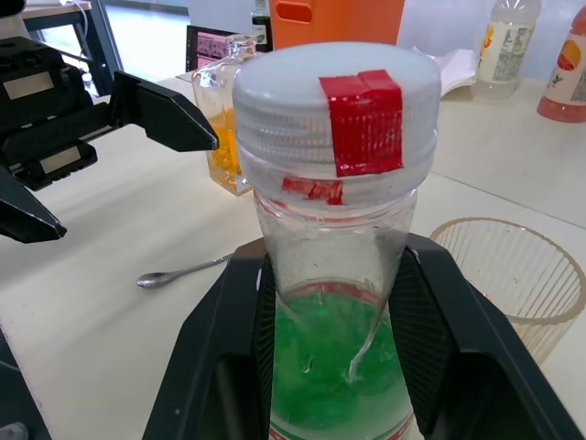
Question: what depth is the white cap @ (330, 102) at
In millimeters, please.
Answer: 53 mm

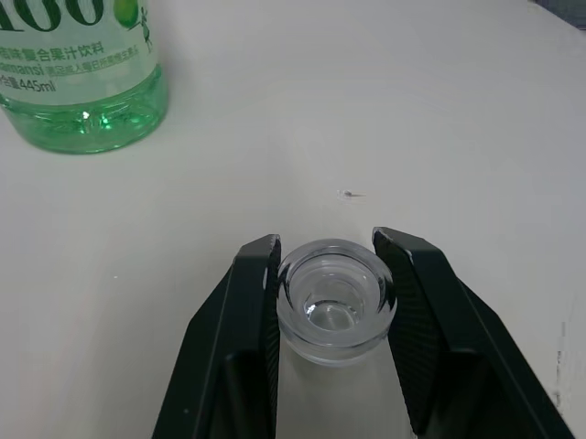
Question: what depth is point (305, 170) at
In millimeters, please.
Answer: 144 mm

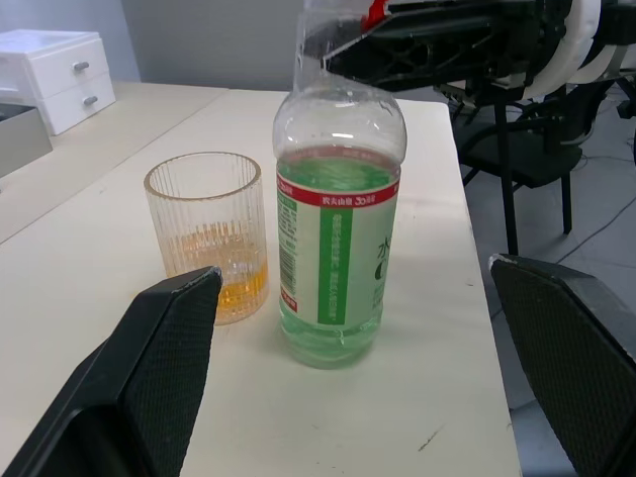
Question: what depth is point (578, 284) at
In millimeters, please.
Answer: 73 mm

